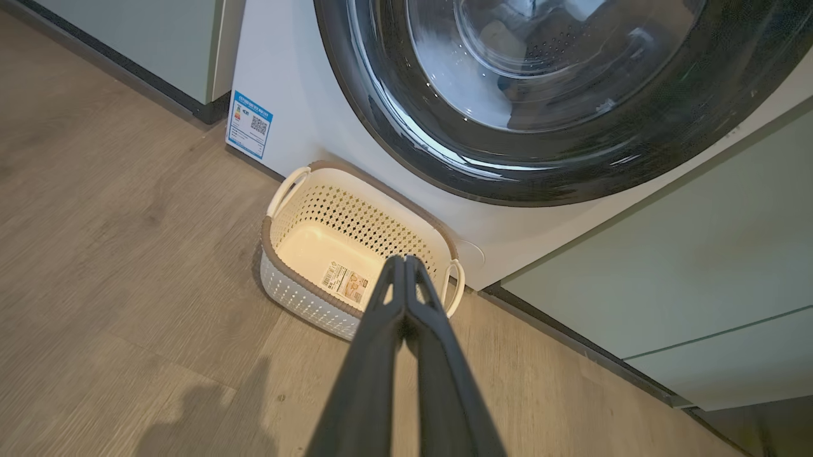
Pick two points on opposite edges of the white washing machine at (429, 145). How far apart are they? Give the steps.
Physical size ≈ 73.7 cm
Edge pixels: (232, 145), (731, 145)
Size in the image = 731 - 232 = 499 px
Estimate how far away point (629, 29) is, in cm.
30.8
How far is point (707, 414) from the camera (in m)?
0.905
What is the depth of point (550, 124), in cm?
38.7
